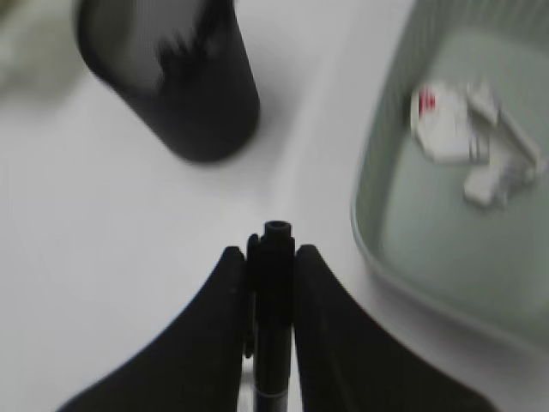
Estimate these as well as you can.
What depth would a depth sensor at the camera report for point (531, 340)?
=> ~10.1 inches
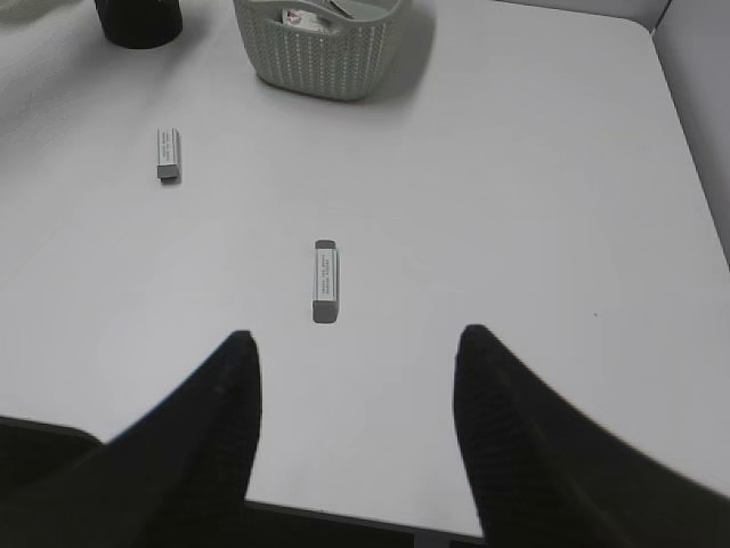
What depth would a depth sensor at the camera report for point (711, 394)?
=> ~14.6 inches
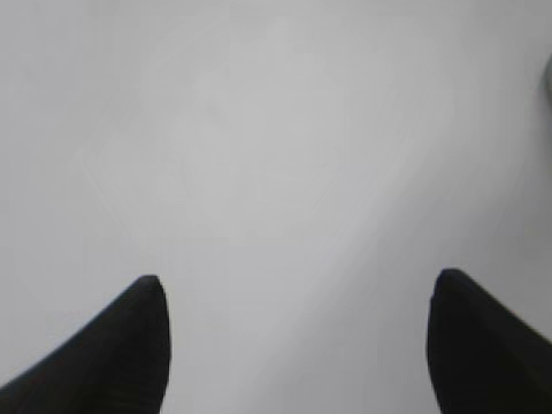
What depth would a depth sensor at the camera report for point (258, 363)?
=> ~13.3 inches
